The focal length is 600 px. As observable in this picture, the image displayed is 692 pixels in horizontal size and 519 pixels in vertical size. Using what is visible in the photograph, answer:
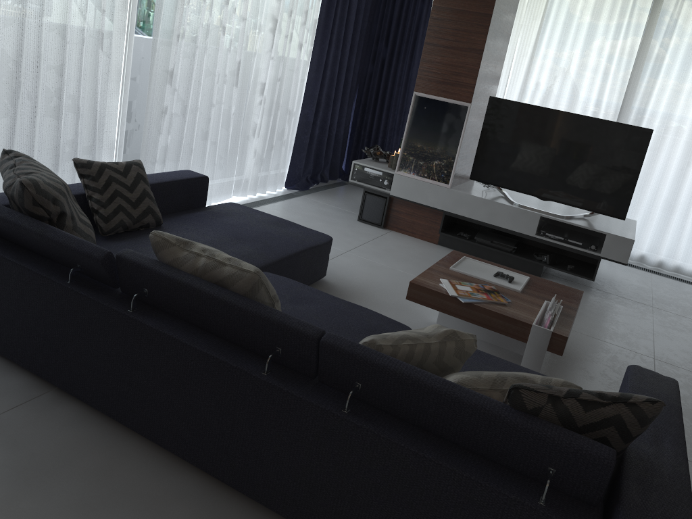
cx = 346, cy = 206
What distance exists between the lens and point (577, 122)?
457 centimetres

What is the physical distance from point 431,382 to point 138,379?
3.32 feet

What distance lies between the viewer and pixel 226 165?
16.1 ft

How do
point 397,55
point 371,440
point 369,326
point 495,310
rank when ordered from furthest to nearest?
1. point 397,55
2. point 495,310
3. point 369,326
4. point 371,440

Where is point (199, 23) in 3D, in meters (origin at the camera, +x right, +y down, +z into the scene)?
(-1.02, -1.27, 4.16)

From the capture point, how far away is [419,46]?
633 centimetres

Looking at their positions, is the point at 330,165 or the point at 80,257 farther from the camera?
the point at 330,165

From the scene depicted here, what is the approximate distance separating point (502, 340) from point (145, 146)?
8.68 feet

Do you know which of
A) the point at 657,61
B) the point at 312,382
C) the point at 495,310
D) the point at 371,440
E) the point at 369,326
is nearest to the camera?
the point at 371,440

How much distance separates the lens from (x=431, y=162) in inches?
195

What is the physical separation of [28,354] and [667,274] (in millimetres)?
5310

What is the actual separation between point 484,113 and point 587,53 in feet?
4.36

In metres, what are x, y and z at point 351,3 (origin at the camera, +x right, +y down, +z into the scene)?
(0.06, -2.04, 5.99)

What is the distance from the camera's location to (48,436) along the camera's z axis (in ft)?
6.54

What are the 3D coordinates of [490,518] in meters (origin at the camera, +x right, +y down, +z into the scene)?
(0.36, 0.78, 1.50)

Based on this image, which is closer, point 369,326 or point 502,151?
point 369,326

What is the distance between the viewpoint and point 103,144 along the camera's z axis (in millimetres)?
3823

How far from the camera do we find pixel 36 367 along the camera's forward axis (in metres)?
2.24

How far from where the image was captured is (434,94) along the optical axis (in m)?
4.89

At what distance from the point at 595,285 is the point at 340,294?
2.35 metres

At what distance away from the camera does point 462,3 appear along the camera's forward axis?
4.68 meters

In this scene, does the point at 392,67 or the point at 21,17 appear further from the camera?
the point at 392,67

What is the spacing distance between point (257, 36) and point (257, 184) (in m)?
1.31
